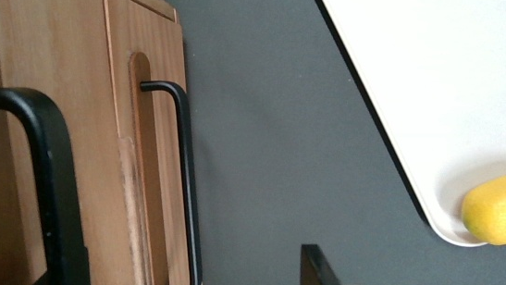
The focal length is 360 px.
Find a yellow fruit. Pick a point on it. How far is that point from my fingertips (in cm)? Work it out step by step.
Where the fingertips would meet: at (191, 251), depth ≈ 15.5 cm
Yellow fruit: at (484, 203), depth ≈ 30.2 cm
Ahead = object depth - fingertip depth = 30.2 - 15.5 = 14.7 cm
Right of the fingertips ≈ 24.0 cm
Down from the fingertips ≈ 1.0 cm
Total distance = √(ahead² + right² + down²) = √(14.7² + 24.0² + 1.0²) = 28.2 cm
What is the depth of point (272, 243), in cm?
38.9
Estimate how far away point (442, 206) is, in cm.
34.2
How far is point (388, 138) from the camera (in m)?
0.347
